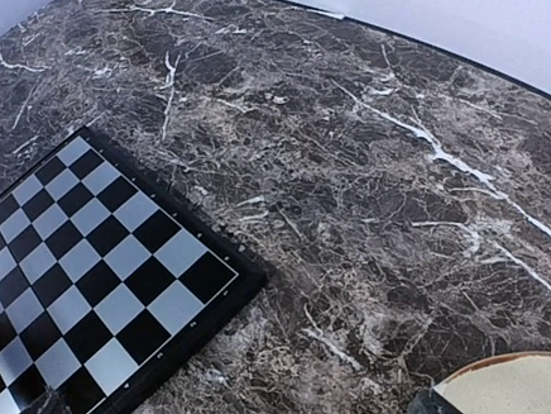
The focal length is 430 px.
Could you estimate how far point 263,3 is from the camera? [inches] Digits only.
23
Camera-to-point 537,324 range? [inches] Digits only.
10
By what amount is point 225,10 deeper than point 506,195? [inches] Digits only.
10
